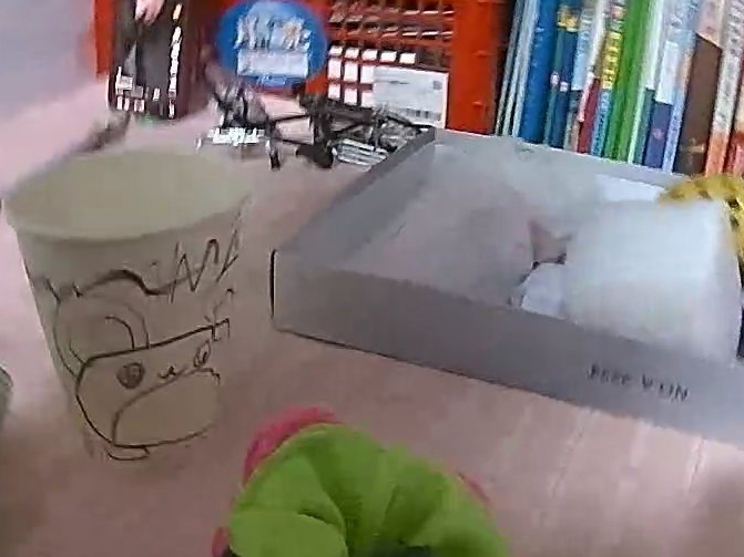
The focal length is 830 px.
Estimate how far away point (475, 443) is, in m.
0.286
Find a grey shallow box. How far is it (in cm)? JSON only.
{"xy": [406, 321], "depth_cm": 31.9}
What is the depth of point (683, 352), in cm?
27.4
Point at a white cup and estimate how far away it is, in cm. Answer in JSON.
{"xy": [129, 240], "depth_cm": 22.0}
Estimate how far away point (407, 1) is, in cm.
56.7
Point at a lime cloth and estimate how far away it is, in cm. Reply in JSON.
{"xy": [333, 506], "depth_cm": 12.9}
